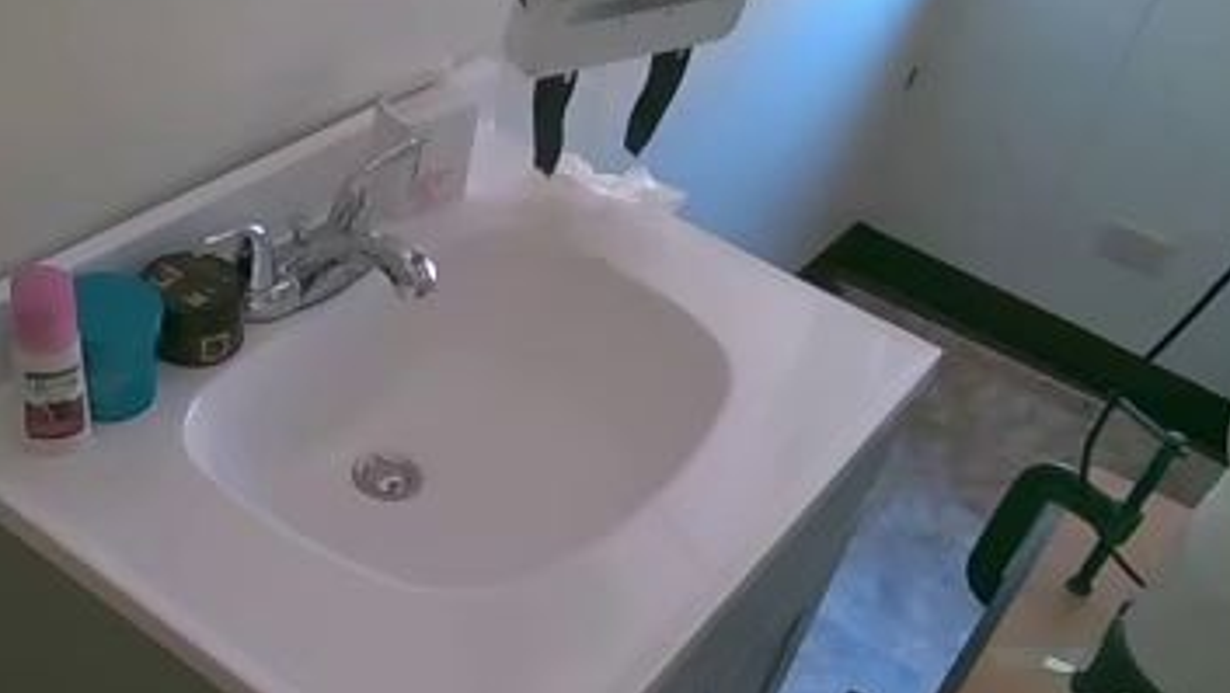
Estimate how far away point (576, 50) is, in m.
0.960
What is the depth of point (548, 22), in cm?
92.7
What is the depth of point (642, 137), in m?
1.078
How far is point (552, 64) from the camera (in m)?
0.957
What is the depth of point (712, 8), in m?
1.005
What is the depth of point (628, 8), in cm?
96.2
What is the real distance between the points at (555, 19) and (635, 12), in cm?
7.3
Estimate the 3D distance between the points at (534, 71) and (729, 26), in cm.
17.9
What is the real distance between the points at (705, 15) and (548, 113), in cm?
13.5
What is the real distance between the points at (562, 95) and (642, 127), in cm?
10.5
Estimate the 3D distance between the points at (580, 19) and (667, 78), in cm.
12.6
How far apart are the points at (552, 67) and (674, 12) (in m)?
0.106
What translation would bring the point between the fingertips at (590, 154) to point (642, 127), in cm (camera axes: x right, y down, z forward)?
4.1, -2.1, -0.3
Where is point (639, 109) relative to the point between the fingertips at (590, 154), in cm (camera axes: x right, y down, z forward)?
3.8, -3.4, -0.5
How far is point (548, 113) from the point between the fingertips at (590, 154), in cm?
7.8
